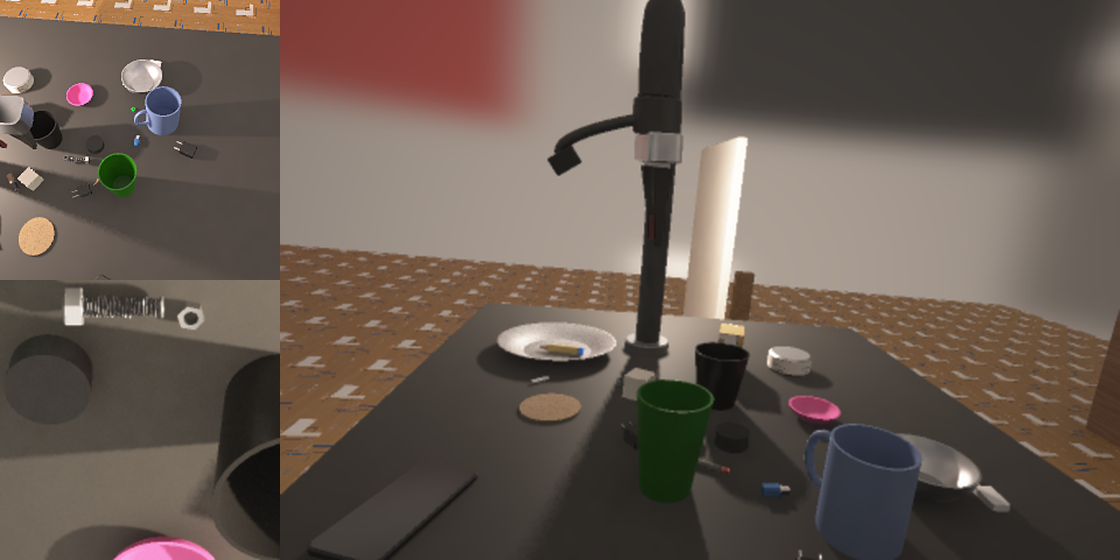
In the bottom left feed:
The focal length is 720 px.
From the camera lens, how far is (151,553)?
502 mm

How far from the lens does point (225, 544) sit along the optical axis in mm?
502

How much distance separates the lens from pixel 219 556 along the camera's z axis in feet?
1.671

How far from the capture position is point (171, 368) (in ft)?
1.349
